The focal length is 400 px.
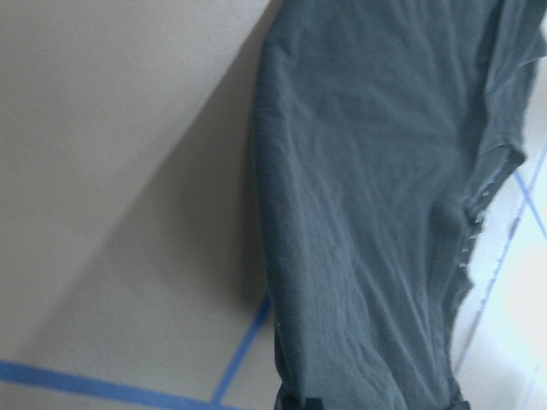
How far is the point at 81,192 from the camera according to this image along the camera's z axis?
0.650 feet

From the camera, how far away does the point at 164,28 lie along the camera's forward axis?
0.21m

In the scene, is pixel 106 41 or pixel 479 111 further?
pixel 479 111

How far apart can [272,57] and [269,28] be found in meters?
0.02

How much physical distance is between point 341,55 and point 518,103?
0.31 meters

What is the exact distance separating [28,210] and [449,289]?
41.0 centimetres

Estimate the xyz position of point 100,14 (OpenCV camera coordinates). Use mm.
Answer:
(-83, -92, 190)

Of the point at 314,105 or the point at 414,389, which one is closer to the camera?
the point at 314,105

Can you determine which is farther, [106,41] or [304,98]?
[304,98]

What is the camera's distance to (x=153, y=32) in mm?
207

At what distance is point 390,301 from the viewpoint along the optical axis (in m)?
0.35

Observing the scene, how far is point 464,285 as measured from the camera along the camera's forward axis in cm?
45.9

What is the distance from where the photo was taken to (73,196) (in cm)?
19.7

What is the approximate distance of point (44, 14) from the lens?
176 mm

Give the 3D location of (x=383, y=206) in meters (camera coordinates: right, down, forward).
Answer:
(0.095, -0.001, 0.347)

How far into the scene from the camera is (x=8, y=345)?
0.19m

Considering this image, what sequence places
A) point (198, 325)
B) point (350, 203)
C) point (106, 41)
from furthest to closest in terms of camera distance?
point (350, 203)
point (198, 325)
point (106, 41)

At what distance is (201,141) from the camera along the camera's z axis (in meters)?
0.23

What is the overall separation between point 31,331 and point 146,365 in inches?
2.73

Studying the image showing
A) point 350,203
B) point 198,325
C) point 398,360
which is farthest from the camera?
point 398,360

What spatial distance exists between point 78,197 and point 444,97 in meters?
0.34

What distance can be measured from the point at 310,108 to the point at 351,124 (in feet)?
0.15

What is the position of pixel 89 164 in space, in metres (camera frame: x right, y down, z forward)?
(-0.092, -0.021, 0.198)
